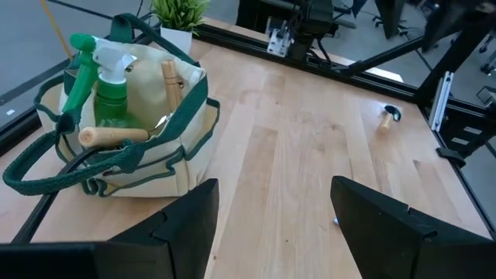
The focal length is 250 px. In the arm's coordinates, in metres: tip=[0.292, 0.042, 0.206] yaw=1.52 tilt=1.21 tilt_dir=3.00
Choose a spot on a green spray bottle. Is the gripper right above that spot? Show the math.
Green spray bottle: at (105, 58)
Spot straight below the gripper: below the picture
Gap right in the picture ≈ -0.143 m
Gap up in the picture ≈ 0.164 m
Picture right, in the arm's axes = (cos(yaw), sin(yaw)) = (cos(1.52), sin(1.52)) = (0.051, 0.999)
Picture up, in the arm's axes = (-sin(yaw), cos(yaw)) = (-0.999, 0.051)
Move = gap right * picture right + gap up * picture up = -0.143 * (0.051, 0.999) + 0.164 * (-0.999, 0.051) = (-0.171, -0.134) m
Target = tip + move = (0.292, 0.042) + (-0.171, -0.134) = (0.121, -0.092) m
Length of the move = sqrt((-0.171)^2 + (-0.134)^2) = 0.217 m
Lined up (within 0.02 m)? 0.217 >= 0.02, so no
